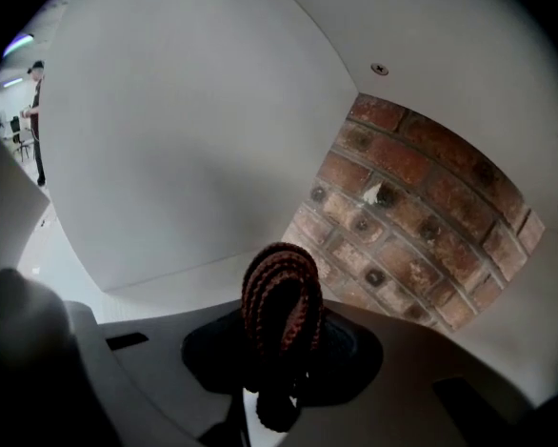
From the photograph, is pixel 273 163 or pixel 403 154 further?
pixel 403 154

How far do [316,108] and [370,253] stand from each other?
0.721 feet

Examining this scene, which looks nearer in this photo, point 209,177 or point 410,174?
point 209,177

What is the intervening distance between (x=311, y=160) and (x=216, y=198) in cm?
10.9

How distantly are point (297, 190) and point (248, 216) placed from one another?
72 millimetres

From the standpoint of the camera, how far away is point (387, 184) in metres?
0.18

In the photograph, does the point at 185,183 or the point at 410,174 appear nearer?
the point at 185,183

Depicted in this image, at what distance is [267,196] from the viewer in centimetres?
15.0

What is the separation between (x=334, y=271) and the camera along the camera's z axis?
0.857 feet

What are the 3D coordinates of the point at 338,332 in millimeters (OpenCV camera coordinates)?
(31, 58, 62)

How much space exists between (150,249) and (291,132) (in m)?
0.16

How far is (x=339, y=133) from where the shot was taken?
0.705 ft

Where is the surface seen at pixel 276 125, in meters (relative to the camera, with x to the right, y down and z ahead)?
(-0.002, -0.072, 0.094)

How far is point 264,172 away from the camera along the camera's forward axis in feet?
0.41

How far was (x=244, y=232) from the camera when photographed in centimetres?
16.4

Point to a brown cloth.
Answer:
[281,303]

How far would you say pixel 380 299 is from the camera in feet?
0.67

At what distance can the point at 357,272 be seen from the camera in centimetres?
23.0
